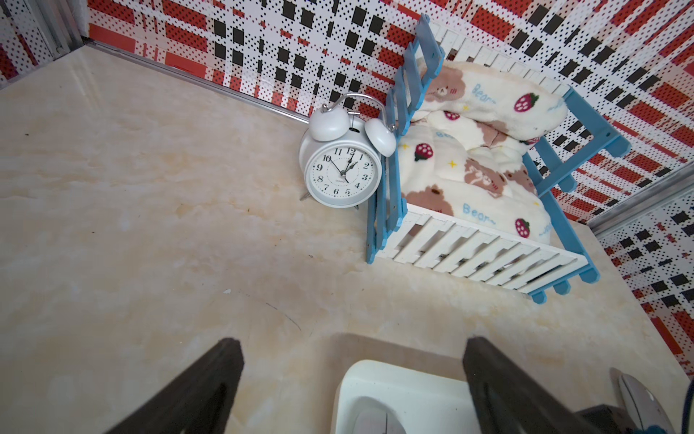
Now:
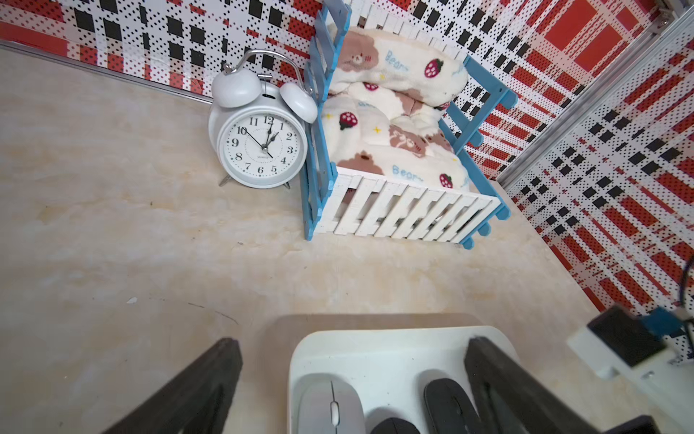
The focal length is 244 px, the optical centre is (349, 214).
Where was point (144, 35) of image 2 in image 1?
[259, 61]
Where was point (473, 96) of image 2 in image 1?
[571, 129]
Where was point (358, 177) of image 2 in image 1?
[426, 215]
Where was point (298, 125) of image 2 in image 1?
[376, 157]
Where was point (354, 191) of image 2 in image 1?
[420, 227]
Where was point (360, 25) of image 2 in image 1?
[450, 57]
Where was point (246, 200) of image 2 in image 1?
[319, 216]
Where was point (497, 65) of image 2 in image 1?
[608, 99]
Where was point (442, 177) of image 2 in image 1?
[519, 222]
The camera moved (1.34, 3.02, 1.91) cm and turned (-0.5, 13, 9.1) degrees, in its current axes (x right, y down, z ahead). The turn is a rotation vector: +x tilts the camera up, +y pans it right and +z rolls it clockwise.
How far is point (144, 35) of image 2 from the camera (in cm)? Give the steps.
In image 1: (259, 61)
Lens distortion: small, but non-square pixels can throw off triangulation
Estimated depth ≈ 38.3 cm
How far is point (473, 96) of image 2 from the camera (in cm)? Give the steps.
In image 1: (571, 129)
Lens distortion: small, but non-square pixels can throw off triangulation
Estimated depth ≈ 57.2 cm
